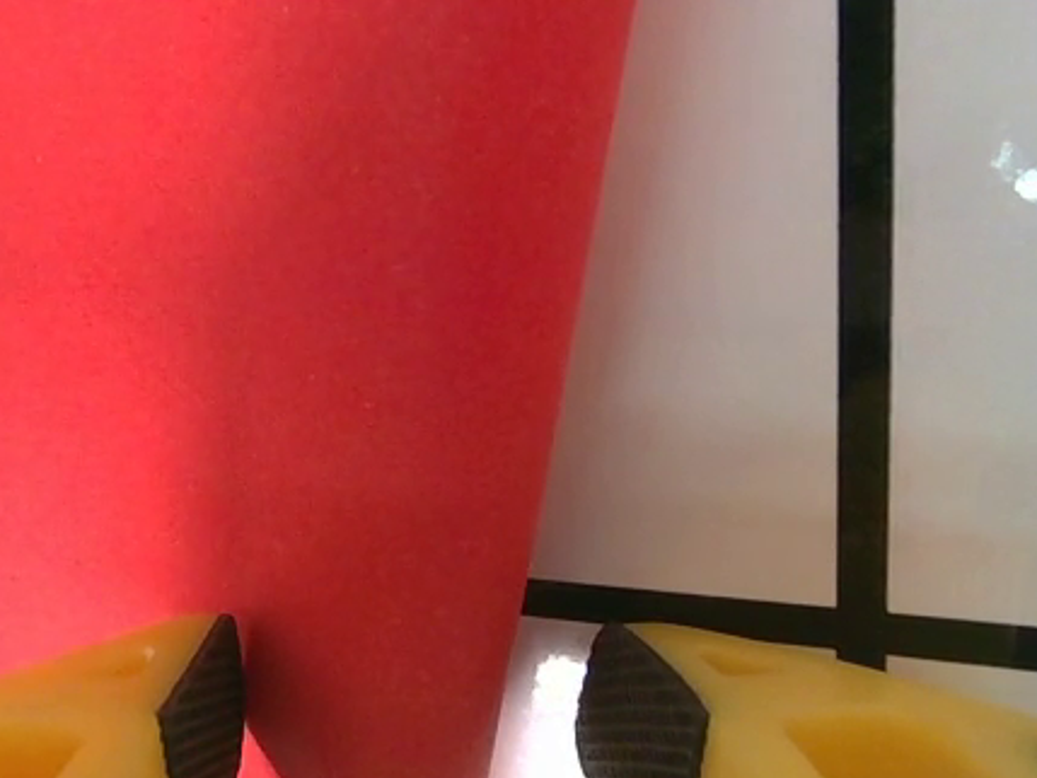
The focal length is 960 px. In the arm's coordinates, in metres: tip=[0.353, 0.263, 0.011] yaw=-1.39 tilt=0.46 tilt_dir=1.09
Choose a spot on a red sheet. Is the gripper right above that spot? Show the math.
Red sheet: at (242, 13)
Where the gripper would land: (431, 659)
Error right in the picture ≈ -0.014 m
Error up in the picture ≈ 0.062 m
Picture right, in the arm's axes = (cos(yaw), sin(yaw)) = (cos(-1.39), sin(-1.39)) = (0.180, -0.984)
Picture up, in the arm's axes = (-sin(yaw), cos(yaw)) = (0.984, 0.180)
Move = error right * picture right + error up * picture up = -0.014 * (0.180, -0.984) + 0.062 * (0.984, 0.180) = (0.058, 0.025) m
Goal = tip + move = (0.353, 0.263) + (0.058, 0.025) = (0.411, 0.288) m
Distance to move = sqrt(0.058^2 + 0.025^2) = 0.063 m
Lined up (within 0.02 m)? 0.063 >= 0.02, so no
